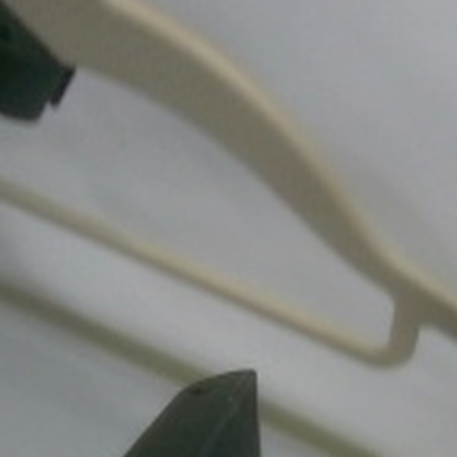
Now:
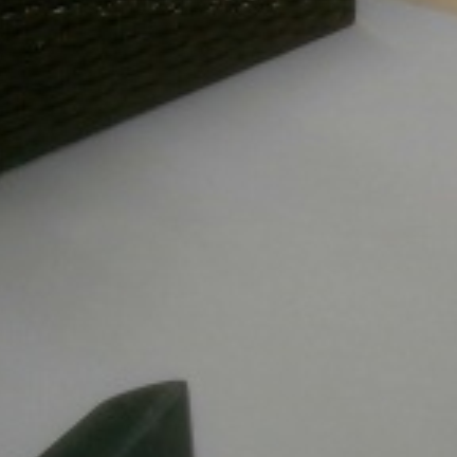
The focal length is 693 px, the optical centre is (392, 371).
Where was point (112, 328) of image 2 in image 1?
[80, 211]
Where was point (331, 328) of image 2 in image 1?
[314, 250]
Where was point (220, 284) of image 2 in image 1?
[203, 170]
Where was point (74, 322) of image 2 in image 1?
[40, 195]
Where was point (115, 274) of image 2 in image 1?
[90, 138]
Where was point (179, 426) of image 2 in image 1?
on the gripper
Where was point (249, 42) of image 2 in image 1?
out of view
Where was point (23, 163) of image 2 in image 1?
out of view
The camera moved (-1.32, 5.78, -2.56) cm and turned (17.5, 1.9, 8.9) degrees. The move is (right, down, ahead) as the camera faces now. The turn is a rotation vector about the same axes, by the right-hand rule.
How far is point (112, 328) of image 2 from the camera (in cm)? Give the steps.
Same point in image 1: (80, 211)
Lens distortion: small
Without the rotation = (80, 211) rotated by (-17.5, -1.9, -8.9) degrees = (51, 476)
Parallax in y = 476 − 328 = 148 px
Pixels from centre = 476 − 371 = 105 px
Depth = (focal length × move down − pixels from centre × move ahead) ÷ parallax = (693 × 5.78 − 105 × (-2.56)) ÷ 148 = (4005.54 − (-268.8)) ÷ 148 = 4274.34 ÷ 148 = 28.9 cm
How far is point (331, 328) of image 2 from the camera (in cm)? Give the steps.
Same point in image 1: (314, 250)
Lens distortion: small
Without the rotation = (314, 250) rotated by (-17.5, -1.9, -8.9) degrees = (290, 478)
Parallax in y = 478 − 328 = 150 px
Pixels from centre = 478 − 371 = 107 px
Depth = (focal length × move down − pixels from centre × move ahead) ÷ parallax = (693 × 5.78 − 107 × (-2.56)) ÷ 150 = (4005.54 − (-273.92)) ÷ 150 = 4279.46 ÷ 150 = 28.5 cm
